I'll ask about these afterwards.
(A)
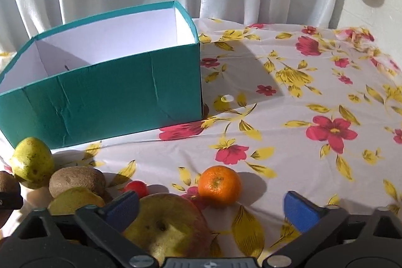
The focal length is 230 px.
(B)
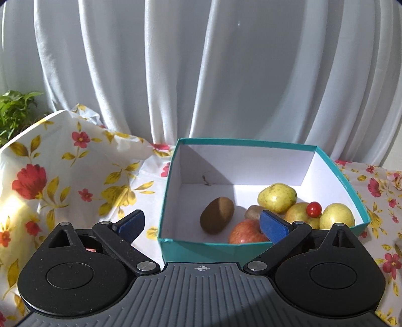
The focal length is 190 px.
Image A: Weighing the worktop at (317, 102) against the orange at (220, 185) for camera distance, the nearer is the orange.
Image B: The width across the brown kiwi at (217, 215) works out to 4.5 centimetres.
